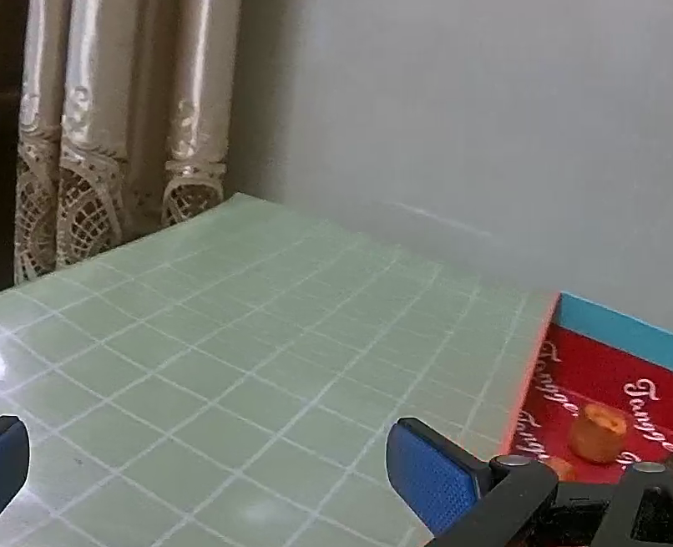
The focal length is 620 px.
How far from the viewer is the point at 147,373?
291mm

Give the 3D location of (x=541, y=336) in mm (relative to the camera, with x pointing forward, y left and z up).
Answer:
(284, -98, -29)

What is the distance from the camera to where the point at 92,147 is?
525 mm

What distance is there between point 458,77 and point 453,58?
1.7cm

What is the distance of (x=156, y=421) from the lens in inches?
10.28

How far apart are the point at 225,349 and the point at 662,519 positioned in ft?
0.875

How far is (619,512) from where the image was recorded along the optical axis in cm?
8.4

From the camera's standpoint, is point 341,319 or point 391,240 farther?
point 391,240

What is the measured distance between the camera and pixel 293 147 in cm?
61.8

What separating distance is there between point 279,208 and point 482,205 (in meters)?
0.186

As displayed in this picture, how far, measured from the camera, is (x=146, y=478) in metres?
0.227

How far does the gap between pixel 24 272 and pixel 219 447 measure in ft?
1.386

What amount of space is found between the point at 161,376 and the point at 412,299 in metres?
0.203

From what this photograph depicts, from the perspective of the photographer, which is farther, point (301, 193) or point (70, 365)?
point (301, 193)

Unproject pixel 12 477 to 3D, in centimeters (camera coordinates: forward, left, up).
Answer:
(10.9, 6.4, -4.2)

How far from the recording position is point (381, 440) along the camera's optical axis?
28.3cm

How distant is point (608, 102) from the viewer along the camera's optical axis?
47.9 centimetres

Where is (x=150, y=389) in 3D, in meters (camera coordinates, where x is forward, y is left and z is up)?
(0.280, 0.086, -0.055)

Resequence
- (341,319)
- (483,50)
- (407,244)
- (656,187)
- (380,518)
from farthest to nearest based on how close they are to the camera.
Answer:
(407,244), (483,50), (656,187), (341,319), (380,518)

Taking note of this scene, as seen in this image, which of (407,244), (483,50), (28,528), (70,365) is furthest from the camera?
(407,244)

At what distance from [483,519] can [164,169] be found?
0.581 meters

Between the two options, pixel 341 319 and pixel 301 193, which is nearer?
pixel 341 319

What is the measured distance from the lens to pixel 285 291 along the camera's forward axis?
409 mm
